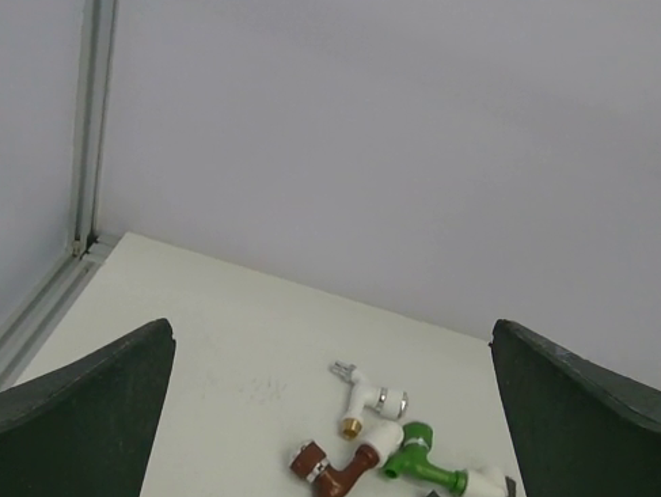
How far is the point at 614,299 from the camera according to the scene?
0.835 metres

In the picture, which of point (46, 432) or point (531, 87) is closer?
point (46, 432)

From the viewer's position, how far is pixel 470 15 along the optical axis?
635mm

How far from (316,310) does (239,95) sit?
1.071 ft

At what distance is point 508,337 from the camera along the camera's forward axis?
0.134 meters

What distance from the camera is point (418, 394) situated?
73.0 cm

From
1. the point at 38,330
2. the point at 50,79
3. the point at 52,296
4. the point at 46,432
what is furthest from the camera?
the point at 52,296

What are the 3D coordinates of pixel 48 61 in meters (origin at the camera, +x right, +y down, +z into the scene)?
(-0.309, -0.204, 0.590)

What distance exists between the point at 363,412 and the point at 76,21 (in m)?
0.576

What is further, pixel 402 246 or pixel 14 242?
pixel 402 246

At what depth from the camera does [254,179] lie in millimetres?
764

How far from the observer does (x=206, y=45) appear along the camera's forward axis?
67.1 cm

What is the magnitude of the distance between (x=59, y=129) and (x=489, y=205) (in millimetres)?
579

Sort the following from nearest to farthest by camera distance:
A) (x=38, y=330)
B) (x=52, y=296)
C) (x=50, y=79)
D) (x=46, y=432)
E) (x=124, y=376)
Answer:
1. (x=46, y=432)
2. (x=124, y=376)
3. (x=50, y=79)
4. (x=38, y=330)
5. (x=52, y=296)

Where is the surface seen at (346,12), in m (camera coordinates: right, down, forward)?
(0.020, -0.280, 0.643)

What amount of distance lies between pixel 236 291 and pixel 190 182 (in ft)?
0.559

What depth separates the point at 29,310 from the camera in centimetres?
69.0

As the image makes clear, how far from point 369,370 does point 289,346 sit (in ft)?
0.384

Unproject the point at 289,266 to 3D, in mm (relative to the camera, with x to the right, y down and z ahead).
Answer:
(-64, 29, 838)

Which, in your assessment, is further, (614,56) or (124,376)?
(614,56)

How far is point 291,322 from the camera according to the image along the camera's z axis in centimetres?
77.1

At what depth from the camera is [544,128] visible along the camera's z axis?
2.296 ft

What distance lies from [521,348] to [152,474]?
0.498 m
